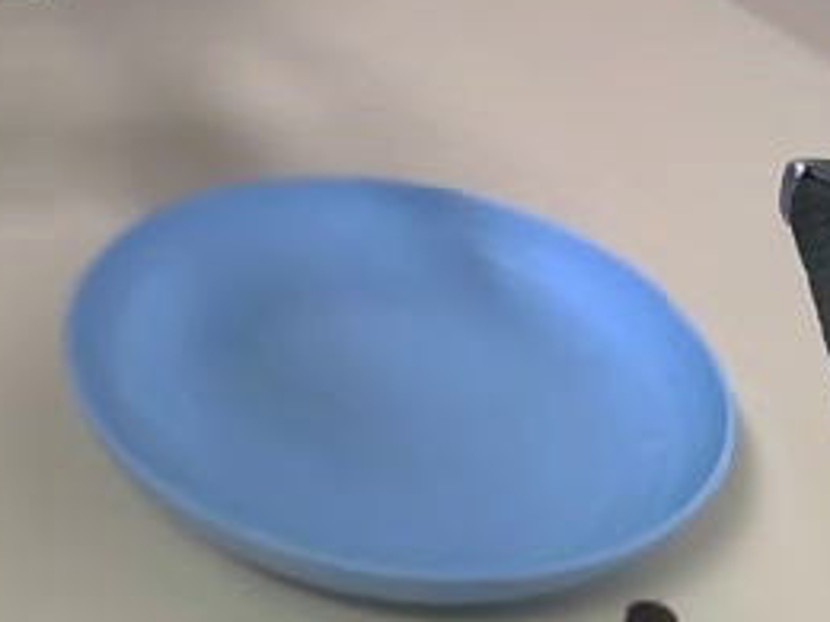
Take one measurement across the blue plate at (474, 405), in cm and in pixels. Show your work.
Actual span: about 18.1 cm
Opposite edges: (71, 338), (732, 448)
Span in the image = sqrt((732 - 71)^2 + (448 - 338)^2) = 670 px
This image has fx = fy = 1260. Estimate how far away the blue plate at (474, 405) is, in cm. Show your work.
Distance = focal length * actual span / span in the image = 1260 * 18.1 / 670 = 34.0 cm
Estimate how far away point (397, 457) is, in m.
0.343
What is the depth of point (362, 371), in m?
0.378
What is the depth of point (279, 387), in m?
0.365
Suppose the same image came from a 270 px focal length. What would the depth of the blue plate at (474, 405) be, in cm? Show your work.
Distance = focal length * actual span / span in the image = 270 * 18.1 / 670 = 7.3 cm
